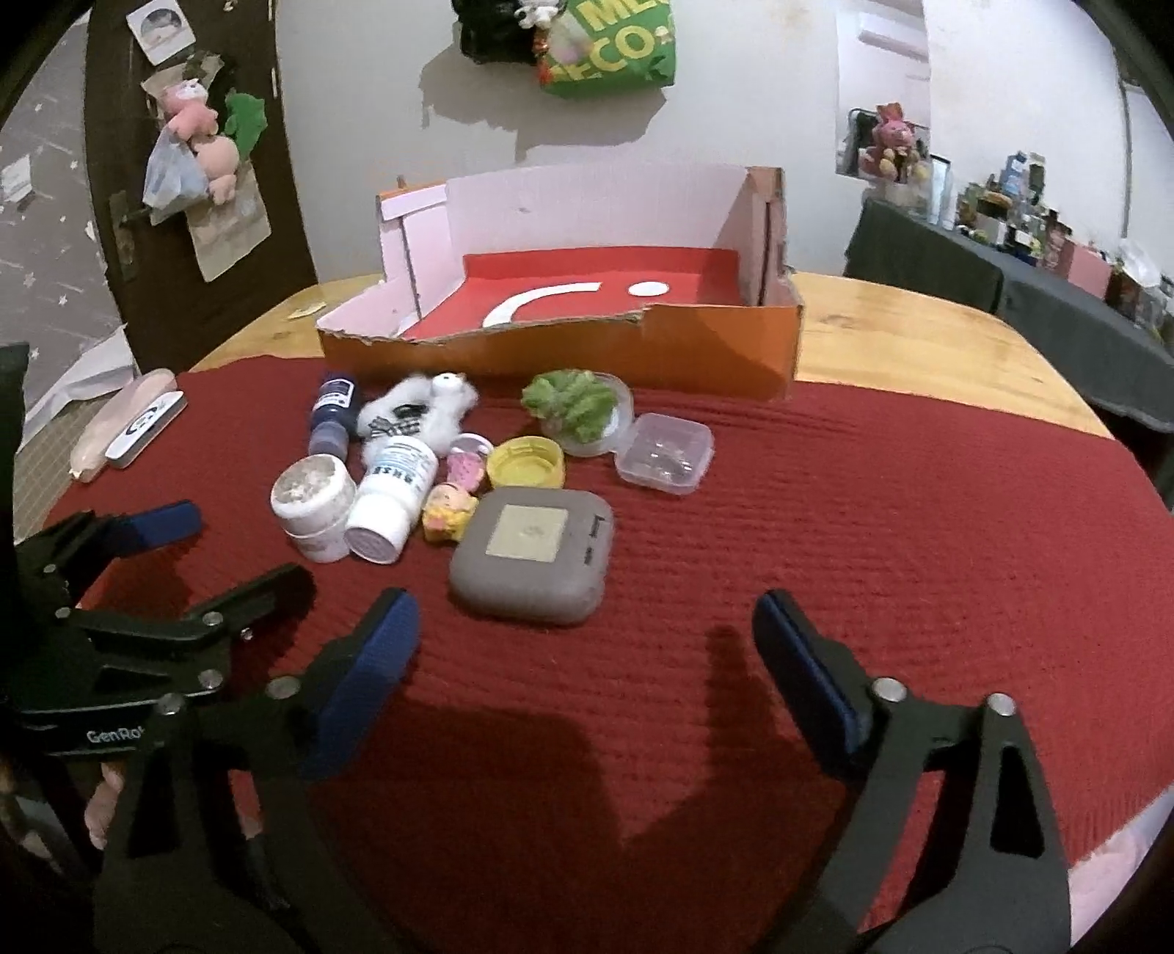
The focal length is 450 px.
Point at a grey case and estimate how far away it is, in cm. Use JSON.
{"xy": [531, 557], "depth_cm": 13.3}
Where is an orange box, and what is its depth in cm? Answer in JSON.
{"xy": [660, 344], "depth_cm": 19.9}
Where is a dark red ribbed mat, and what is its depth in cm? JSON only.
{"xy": [807, 514], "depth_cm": 15.5}
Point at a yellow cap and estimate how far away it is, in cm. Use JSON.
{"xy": [525, 461], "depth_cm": 18.1}
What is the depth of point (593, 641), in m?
0.13
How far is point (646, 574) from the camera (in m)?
0.14
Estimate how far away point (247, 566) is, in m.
0.15
